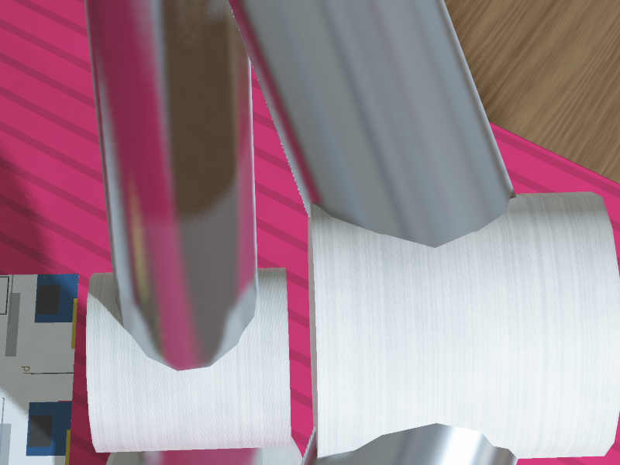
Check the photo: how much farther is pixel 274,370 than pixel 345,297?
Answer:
29.9 cm
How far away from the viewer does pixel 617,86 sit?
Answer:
239.2 cm
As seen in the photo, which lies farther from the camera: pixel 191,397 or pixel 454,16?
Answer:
pixel 454,16
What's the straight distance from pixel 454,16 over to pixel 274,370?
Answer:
162.3 cm
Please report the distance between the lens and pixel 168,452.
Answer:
93.9 cm
